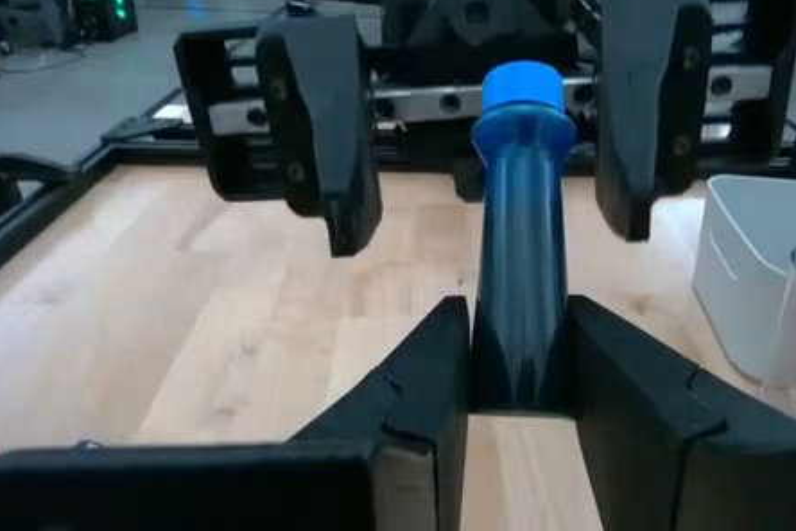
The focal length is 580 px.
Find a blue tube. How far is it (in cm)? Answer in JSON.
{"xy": [520, 226], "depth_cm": 10.1}
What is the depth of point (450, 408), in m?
0.069
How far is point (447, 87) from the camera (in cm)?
17.8
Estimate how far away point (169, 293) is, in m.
0.403
